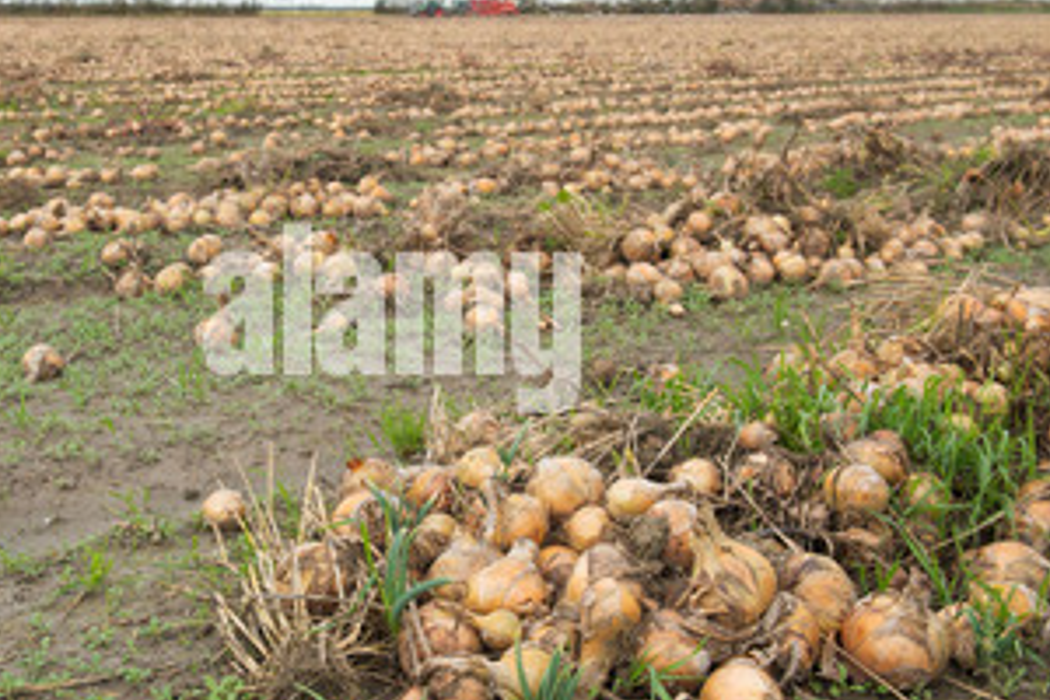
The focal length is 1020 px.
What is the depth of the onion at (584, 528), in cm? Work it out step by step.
Endpoints: (564, 540), (609, 515)
Real size ≈ 12.4 cm
Size in the image = √((609 − 564)² + (540 − 515)²) = 51 px
Distance = focal length × real size / size in the image = 1020 × 12.4 / 51 = 248.0 cm
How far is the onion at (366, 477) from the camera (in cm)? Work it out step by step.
Endpoints: (342, 476), (397, 472)
Real size ≈ 15.6 cm
Size in the image = √((397 − 342)² + (476 − 472)²) = 55 px
Distance = focal length × real size / size in the image = 1020 × 15.6 / 55 = 289.3 cm
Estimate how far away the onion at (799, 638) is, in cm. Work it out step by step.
Endpoints: (797, 597), (786, 682)
Real size ≈ 18.8 cm
Size in the image = √((797 − 786)² + (682 − 597)²) = 86 px
Distance = focal length × real size / size in the image = 1020 × 18.8 / 86 = 223.0 cm
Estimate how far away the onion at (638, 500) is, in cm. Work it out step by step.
Endpoints: (605, 495), (663, 495)
Real size ≈ 14.3 cm
Size in the image = 663 − 605 = 58 px
Distance = focal length × real size / size in the image = 1020 × 14.3 / 58 = 251.5 cm
